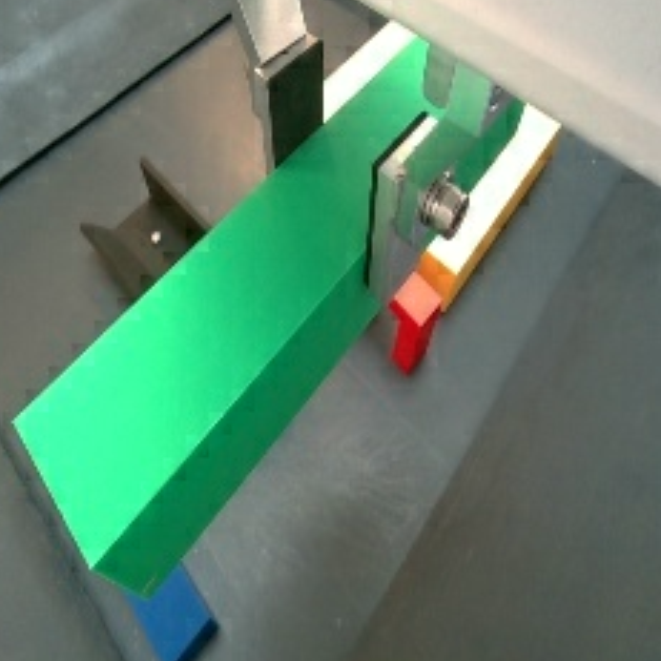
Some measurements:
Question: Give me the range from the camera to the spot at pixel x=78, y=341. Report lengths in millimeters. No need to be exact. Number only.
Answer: 438

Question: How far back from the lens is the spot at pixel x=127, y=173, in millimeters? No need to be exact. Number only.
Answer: 533

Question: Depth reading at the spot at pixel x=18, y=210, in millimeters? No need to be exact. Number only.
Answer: 505

